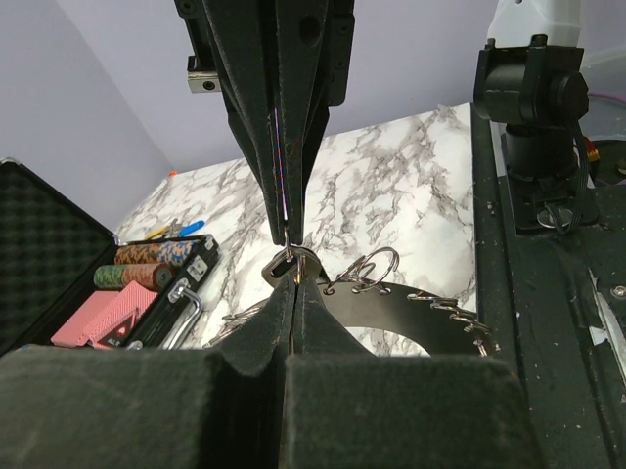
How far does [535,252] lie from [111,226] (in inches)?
31.34

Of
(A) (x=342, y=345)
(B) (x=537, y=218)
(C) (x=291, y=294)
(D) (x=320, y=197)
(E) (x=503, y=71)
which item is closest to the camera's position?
(A) (x=342, y=345)

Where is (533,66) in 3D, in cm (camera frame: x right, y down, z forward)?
(18.7, -14.8, 32.5)

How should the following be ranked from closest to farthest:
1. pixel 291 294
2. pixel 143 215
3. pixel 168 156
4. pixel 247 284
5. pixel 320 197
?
1. pixel 291 294
2. pixel 247 284
3. pixel 320 197
4. pixel 143 215
5. pixel 168 156

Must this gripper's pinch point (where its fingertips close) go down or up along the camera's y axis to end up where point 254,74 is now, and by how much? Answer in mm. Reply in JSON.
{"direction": "up", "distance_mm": 78}

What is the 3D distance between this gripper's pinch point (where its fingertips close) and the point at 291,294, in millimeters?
25

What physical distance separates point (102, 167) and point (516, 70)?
79.5 centimetres

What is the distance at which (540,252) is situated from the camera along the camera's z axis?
0.356 meters

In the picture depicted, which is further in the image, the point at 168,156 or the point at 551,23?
the point at 168,156

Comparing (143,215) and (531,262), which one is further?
(143,215)

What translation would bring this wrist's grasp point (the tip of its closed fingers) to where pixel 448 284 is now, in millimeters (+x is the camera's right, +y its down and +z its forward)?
(134, 25, 217)

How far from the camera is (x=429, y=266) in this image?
39.4 cm

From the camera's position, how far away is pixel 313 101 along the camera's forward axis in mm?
166

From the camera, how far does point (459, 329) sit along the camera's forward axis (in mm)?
170

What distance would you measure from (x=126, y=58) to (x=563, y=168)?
32.91 inches

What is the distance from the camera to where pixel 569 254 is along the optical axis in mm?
339

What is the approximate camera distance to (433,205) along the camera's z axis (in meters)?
0.466

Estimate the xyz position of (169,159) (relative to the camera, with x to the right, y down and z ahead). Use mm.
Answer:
(-370, -201, 967)

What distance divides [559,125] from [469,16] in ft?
1.116

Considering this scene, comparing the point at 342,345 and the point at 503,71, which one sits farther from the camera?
the point at 503,71

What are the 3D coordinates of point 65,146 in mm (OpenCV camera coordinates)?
(-492, -183, 745)

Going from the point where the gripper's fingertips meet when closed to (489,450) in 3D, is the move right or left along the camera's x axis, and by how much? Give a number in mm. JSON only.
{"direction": "right", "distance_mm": 20}

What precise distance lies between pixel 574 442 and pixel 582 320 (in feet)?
0.311

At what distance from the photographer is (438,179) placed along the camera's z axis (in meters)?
0.502

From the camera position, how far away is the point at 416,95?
695mm

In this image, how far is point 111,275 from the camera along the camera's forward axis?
55.6cm

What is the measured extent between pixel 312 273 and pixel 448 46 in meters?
0.610
